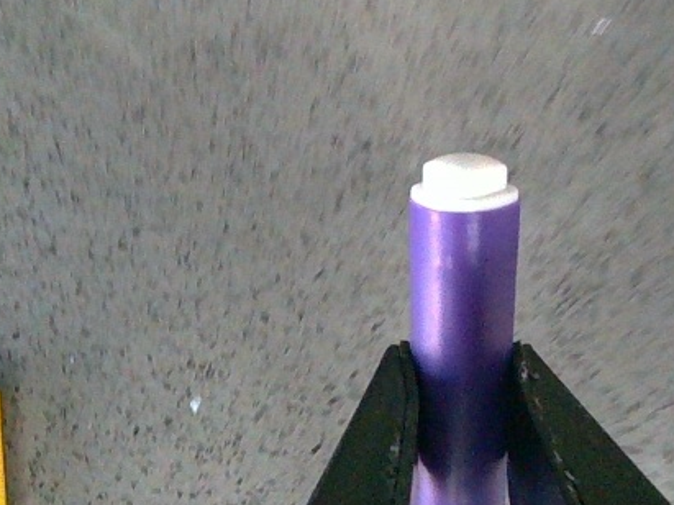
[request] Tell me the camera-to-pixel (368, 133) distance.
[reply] 204 mm
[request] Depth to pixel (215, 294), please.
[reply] 206 mm
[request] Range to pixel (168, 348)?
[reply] 207 mm
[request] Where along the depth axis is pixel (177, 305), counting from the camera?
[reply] 208 mm
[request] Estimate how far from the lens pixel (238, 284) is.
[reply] 205 mm
